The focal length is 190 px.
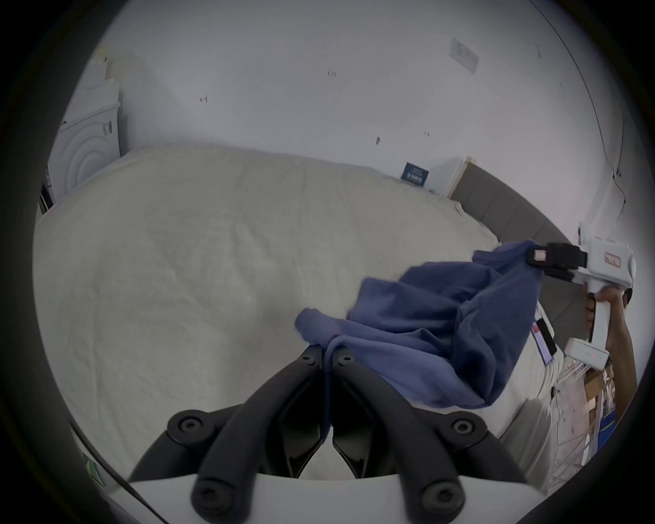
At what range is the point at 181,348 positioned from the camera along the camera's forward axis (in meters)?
0.183

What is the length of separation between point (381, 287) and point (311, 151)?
2.999 ft

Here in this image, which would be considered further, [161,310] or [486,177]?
[486,177]

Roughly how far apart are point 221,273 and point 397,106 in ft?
3.720

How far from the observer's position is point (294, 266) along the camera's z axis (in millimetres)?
333

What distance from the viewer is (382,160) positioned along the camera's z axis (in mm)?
1003

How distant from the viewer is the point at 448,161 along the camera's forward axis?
0.997 metres

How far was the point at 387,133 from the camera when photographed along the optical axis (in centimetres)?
89.3

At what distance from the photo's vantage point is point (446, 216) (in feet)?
2.472

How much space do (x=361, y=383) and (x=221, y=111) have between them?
120.5 cm

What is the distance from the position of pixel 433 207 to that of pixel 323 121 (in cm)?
70.1

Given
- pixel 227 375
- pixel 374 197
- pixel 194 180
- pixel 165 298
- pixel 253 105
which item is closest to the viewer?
pixel 227 375

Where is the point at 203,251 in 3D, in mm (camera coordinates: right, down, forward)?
(-220, -19, 295)

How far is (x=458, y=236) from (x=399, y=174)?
62.5cm

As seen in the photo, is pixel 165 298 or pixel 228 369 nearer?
pixel 228 369

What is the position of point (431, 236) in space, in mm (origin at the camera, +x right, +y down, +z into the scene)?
(332, -83, 560)

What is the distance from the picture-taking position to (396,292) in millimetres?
293

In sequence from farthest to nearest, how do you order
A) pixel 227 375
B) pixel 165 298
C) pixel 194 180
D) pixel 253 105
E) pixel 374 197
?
pixel 253 105, pixel 374 197, pixel 194 180, pixel 165 298, pixel 227 375

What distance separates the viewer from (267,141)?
869 millimetres

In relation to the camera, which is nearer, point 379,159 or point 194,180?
point 194,180

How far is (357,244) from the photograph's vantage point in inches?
16.70

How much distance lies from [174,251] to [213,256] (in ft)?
0.262

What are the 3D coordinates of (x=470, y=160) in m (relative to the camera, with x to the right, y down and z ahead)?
(0.905, -0.644, 0.893)
